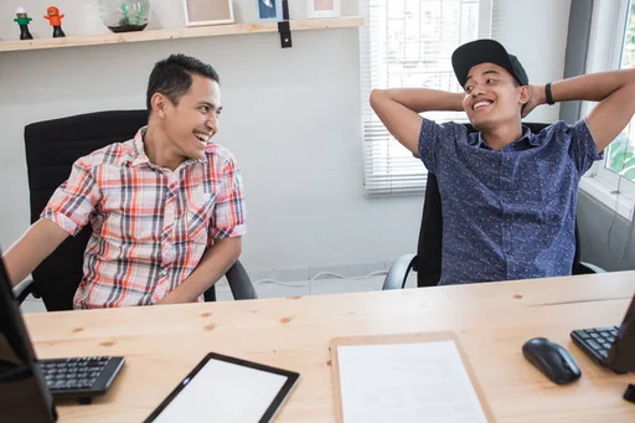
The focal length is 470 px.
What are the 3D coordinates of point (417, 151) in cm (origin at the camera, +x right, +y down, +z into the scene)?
(33, -19, 154)

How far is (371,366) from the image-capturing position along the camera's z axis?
2.74 ft

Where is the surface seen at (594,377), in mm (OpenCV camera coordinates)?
(469, 281, 792)

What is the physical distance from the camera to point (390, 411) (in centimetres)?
74

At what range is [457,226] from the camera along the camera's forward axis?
1.43 metres

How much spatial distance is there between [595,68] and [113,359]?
234cm

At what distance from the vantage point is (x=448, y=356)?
0.85m

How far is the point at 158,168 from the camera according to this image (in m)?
1.38

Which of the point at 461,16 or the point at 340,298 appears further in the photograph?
the point at 461,16

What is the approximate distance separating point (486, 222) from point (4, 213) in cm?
249

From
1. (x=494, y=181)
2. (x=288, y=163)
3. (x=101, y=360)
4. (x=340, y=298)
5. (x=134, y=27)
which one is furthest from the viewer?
(x=288, y=163)

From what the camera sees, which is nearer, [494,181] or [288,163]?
[494,181]

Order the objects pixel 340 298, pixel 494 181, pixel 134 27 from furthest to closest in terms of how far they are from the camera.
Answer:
1. pixel 134 27
2. pixel 494 181
3. pixel 340 298

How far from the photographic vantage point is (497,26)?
2.33 m

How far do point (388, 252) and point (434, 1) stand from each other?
1.34 metres

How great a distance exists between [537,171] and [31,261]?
1.45 m

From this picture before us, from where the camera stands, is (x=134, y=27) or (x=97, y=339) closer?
(x=97, y=339)

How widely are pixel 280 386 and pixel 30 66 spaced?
2.27 metres

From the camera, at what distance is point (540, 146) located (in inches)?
56.7

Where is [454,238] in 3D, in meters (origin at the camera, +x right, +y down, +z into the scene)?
(0.42, 0.08, 1.43)

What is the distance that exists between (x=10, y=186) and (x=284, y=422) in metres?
2.44

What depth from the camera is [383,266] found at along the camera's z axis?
9.09 ft

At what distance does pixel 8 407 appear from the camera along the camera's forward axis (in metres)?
0.56
